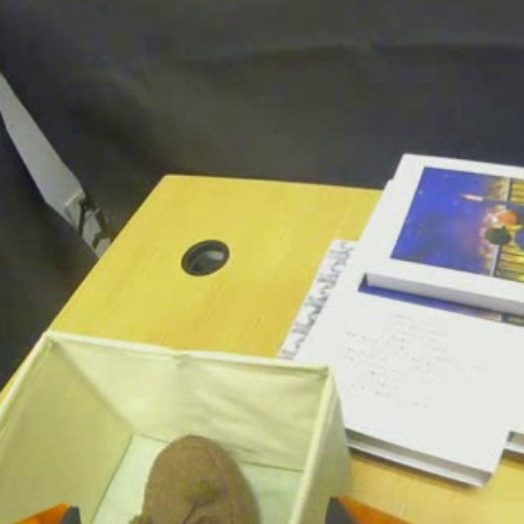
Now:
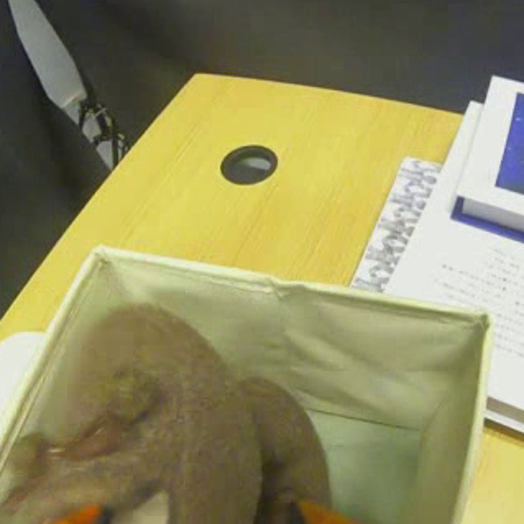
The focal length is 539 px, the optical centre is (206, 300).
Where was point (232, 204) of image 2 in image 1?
[189, 294]
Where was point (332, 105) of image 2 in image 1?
[281, 196]
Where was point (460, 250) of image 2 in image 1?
[364, 318]
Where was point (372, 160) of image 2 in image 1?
[310, 243]
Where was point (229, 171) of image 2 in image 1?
[188, 265]
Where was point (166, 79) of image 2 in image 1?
[142, 182]
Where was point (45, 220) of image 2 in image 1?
[45, 313]
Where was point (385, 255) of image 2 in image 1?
[308, 328]
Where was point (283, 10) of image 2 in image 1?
[232, 112]
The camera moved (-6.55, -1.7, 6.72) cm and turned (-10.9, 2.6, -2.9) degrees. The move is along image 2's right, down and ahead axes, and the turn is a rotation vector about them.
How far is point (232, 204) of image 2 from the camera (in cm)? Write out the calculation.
Same point in image 1: (189, 294)
Lens distortion: too large to triangulate
Depth by eye ≈ 50.5 cm
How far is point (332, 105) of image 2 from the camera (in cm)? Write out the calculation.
Same point in image 1: (281, 196)
Lens distortion: too large to triangulate
Depth by eye ≈ 55.5 cm
